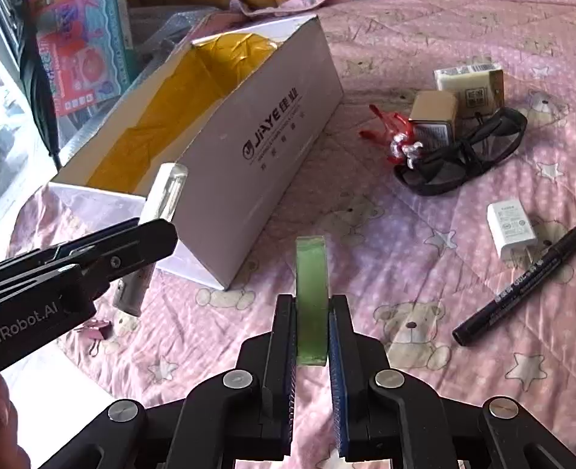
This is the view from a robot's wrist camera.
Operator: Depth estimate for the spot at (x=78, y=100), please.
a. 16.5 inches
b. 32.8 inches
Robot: b
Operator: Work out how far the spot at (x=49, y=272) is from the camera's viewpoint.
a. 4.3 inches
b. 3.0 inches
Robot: a
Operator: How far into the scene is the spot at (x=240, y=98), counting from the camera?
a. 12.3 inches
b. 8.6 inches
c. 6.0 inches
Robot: a
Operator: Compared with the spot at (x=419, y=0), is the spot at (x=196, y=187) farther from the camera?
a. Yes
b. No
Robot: b
